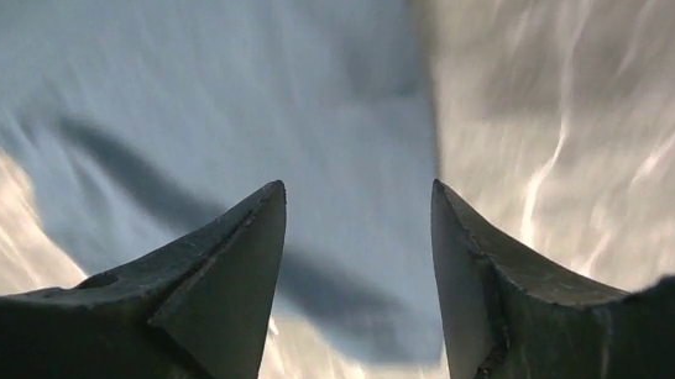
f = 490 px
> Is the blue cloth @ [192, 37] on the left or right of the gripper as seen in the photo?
Left
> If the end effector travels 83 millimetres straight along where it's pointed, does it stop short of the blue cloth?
Nope
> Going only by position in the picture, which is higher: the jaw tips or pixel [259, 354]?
The jaw tips
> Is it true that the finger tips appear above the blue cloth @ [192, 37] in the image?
Nope
